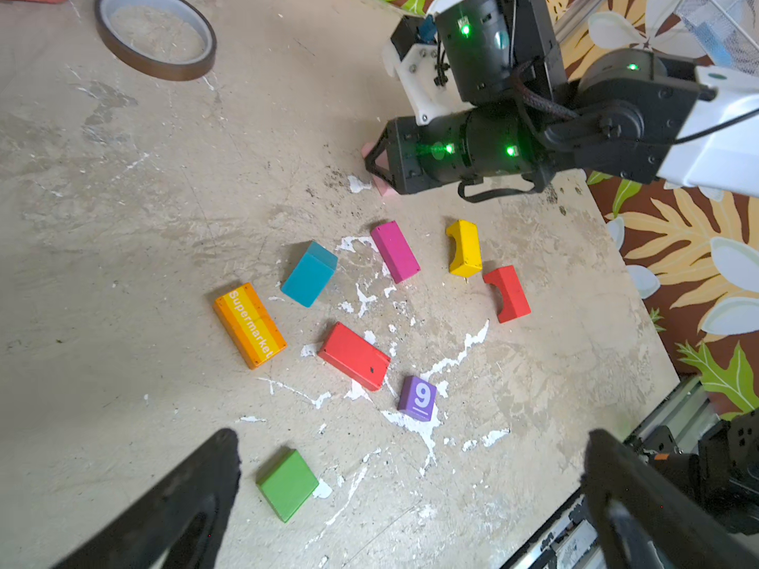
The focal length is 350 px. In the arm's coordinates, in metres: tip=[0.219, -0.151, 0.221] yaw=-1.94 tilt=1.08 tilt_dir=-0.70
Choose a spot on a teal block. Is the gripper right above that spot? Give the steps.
Teal block: pixel (311, 275)
Going straight down, the gripper lands at: (252, 466)
Error right in the image ≈ 0.015 m
Error up in the image ≈ 0.136 m
Image right, in the arm's axes = (cos(yaw), sin(yaw)) = (cos(-1.94), sin(-1.94)) = (-0.361, -0.933)
Image up, in the arm's axes = (-sin(yaw), cos(yaw)) = (0.933, -0.361)
Move = error right * image right + error up * image up = 0.015 * (-0.361, -0.933) + 0.136 * (0.933, -0.361) = (0.121, -0.063) m
Target = tip + move = (0.219, -0.151) + (0.121, -0.063) = (0.340, -0.214) m
Length of the move = sqrt(0.121^2 + (-0.063)^2) = 0.136 m
Lined up (within 0.02 m)? 0.136 >= 0.02, so no
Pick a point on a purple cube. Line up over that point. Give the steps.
Purple cube: pixel (419, 392)
Going straight down, the gripper lands at: (252, 466)
Error right in the image ≈ 0.132 m
Error up in the image ≈ 0.055 m
Image right, in the arm's axes = (cos(yaw), sin(yaw)) = (cos(-1.94), sin(-1.94)) = (-0.361, -0.933)
Image up, in the arm's axes = (-sin(yaw), cos(yaw)) = (0.933, -0.361)
Move = error right * image right + error up * image up = 0.132 * (-0.361, -0.933) + 0.055 * (0.933, -0.361) = (0.004, -0.143) m
Target = tip + move = (0.219, -0.151) + (0.004, -0.143) = (0.223, -0.294) m
Length of the move = sqrt(0.004^2 + (-0.143)^2) = 0.143 m
Lined up already (within 0.02 m)? 0.143 >= 0.02, so no
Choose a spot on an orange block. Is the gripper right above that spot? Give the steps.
Orange block: pixel (245, 318)
Going straight down, the gripper lands at: (252, 466)
Error right in the image ≈ -0.028 m
Error up in the image ≈ 0.092 m
Image right, in the arm's axes = (cos(yaw), sin(yaw)) = (cos(-1.94), sin(-1.94)) = (-0.361, -0.933)
Image up, in the arm's axes = (-sin(yaw), cos(yaw)) = (0.933, -0.361)
Move = error right * image right + error up * image up = -0.028 * (-0.361, -0.933) + 0.092 * (0.933, -0.361) = (0.096, -0.007) m
Target = tip + move = (0.219, -0.151) + (0.096, -0.007) = (0.315, -0.158) m
Length of the move = sqrt(0.096^2 + (-0.007)^2) = 0.096 m
Lined up (within 0.02 m)? 0.096 >= 0.02, so no
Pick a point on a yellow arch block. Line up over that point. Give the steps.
Yellow arch block: pixel (467, 264)
Going straight down, the gripper lands at: (252, 466)
Error right in the image ≈ 0.188 m
Error up in the image ≈ 0.190 m
Image right, in the arm's axes = (cos(yaw), sin(yaw)) = (cos(-1.94), sin(-1.94)) = (-0.361, -0.933)
Image up, in the arm's axes = (-sin(yaw), cos(yaw)) = (0.933, -0.361)
Move = error right * image right + error up * image up = 0.188 * (-0.361, -0.933) + 0.190 * (0.933, -0.361) = (0.109, -0.244) m
Target = tip + move = (0.219, -0.151) + (0.109, -0.244) = (0.328, -0.395) m
Length of the move = sqrt(0.109^2 + (-0.244)^2) = 0.267 m
Lined up already (within 0.02 m)? 0.267 >= 0.02, so no
